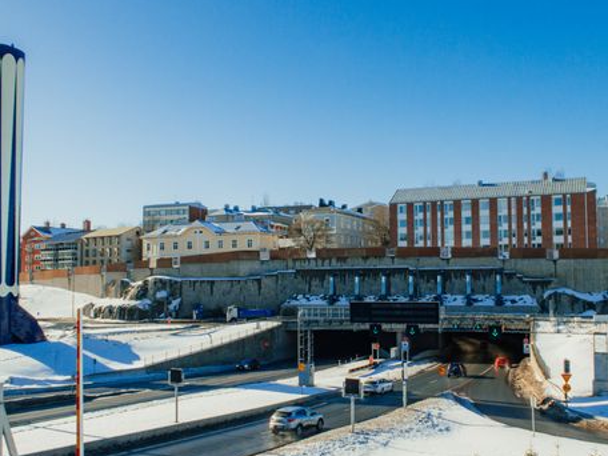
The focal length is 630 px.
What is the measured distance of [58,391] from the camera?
130 ft

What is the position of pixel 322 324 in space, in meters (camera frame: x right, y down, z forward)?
(1.84, 9.79, 63.25)

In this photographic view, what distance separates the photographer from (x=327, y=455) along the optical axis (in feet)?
73.1

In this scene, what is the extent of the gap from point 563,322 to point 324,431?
34174mm

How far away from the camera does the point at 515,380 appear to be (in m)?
46.5

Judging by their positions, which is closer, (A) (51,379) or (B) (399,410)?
(B) (399,410)

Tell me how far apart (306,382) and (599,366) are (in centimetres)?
1748

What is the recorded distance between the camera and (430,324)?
52167mm

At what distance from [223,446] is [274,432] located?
3.06 m

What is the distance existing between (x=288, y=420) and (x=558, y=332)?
2641 cm

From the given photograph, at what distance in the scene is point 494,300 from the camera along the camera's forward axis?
253 feet

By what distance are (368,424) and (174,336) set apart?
36107mm

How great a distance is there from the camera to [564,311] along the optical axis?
77.3 metres

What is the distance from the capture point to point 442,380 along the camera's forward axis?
46.0m

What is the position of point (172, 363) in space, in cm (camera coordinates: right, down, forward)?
(-1075, 1113, 5165)

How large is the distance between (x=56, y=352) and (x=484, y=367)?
36.1 meters

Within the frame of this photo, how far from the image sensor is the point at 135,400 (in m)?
35.8

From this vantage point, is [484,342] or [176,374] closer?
[176,374]

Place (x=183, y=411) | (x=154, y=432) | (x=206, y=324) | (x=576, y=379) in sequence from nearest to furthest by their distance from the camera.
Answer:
(x=154, y=432), (x=183, y=411), (x=576, y=379), (x=206, y=324)

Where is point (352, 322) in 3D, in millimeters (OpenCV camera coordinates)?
(4545, 8777, 58273)

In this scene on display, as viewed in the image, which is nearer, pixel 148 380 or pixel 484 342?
pixel 148 380

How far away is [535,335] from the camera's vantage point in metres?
53.1

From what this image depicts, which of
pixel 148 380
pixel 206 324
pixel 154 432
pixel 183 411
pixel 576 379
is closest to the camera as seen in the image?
pixel 154 432
